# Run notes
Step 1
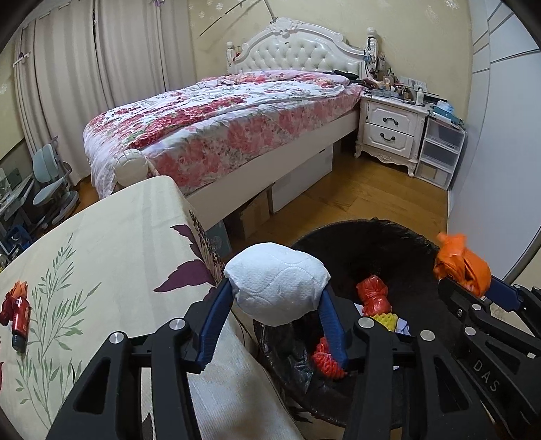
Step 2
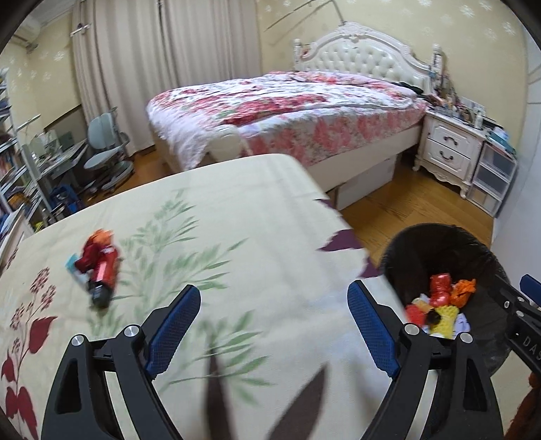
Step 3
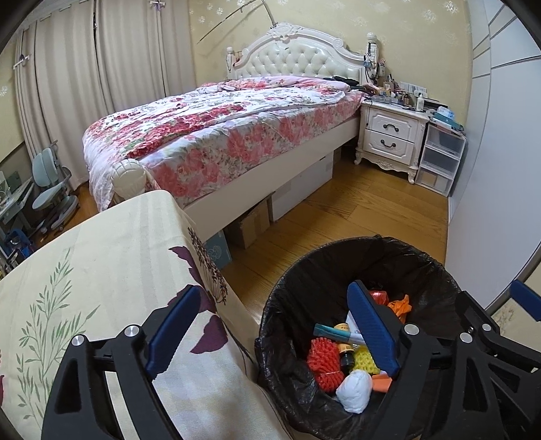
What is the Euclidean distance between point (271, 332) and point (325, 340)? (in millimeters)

98

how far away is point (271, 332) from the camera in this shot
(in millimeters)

206

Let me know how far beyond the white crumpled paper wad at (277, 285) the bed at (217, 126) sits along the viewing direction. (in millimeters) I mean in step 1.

543

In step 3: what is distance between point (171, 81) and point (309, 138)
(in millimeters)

2549

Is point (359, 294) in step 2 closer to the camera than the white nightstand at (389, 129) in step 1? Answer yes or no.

yes

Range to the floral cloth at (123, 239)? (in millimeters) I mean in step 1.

208

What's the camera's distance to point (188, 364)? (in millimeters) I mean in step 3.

122

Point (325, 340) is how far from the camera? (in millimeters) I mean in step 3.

252

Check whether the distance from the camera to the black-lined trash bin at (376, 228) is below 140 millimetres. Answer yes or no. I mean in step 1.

no

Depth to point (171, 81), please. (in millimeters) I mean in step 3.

2346

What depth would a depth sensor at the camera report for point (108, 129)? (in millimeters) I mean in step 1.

869

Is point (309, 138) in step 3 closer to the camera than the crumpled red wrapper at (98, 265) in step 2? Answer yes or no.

no

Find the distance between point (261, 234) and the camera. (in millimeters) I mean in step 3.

1142

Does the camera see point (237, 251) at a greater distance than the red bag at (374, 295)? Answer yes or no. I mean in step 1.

yes

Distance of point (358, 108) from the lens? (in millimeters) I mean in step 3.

1392

